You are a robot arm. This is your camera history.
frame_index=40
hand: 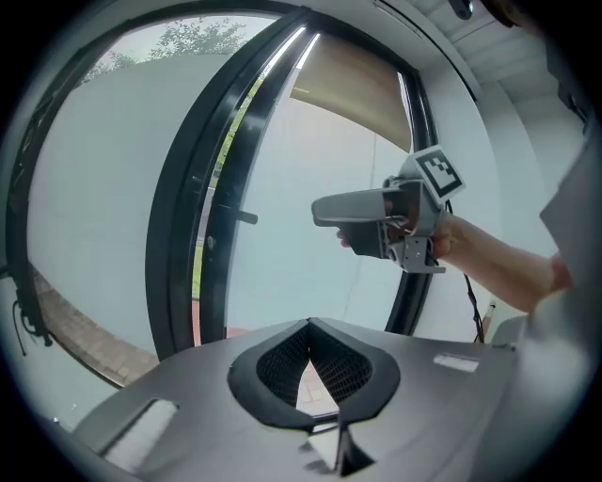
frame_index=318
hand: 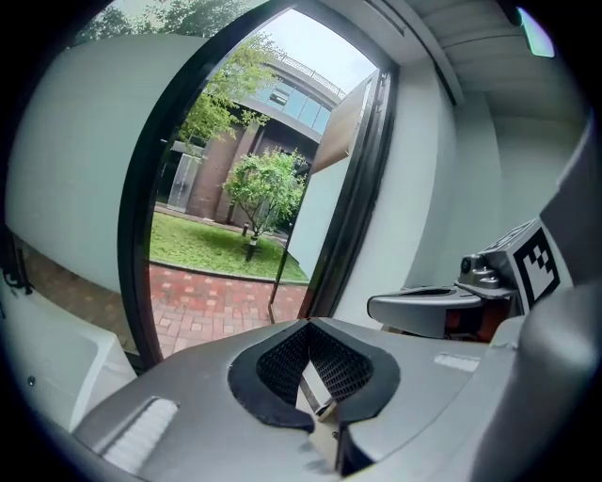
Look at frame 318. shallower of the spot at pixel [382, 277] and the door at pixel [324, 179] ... the spot at pixel [382, 277]
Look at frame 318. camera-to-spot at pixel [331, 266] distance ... 72 cm
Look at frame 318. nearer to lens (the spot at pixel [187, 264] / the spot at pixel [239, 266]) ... the spot at pixel [187, 264]
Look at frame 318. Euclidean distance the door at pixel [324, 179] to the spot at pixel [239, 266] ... 212 cm
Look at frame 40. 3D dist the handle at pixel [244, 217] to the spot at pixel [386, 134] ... 66 cm
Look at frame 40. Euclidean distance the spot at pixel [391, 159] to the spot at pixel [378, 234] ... 52 cm
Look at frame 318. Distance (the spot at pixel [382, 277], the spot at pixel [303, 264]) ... 56 cm
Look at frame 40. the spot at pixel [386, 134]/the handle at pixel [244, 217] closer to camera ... the handle at pixel [244, 217]
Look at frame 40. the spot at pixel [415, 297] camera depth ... 50 cm
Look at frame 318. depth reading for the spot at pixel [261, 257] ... 329 cm
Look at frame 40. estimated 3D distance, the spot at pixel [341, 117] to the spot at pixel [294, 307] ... 69 cm
